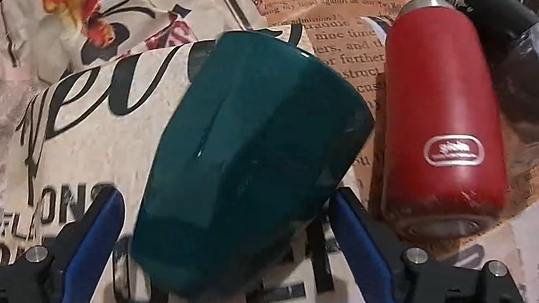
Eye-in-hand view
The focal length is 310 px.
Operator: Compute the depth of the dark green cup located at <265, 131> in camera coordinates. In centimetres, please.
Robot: 8.3
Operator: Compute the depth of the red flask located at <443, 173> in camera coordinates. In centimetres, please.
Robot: 9.1
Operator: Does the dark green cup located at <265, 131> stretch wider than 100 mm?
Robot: nope
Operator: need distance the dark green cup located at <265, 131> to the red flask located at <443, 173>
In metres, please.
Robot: 0.070
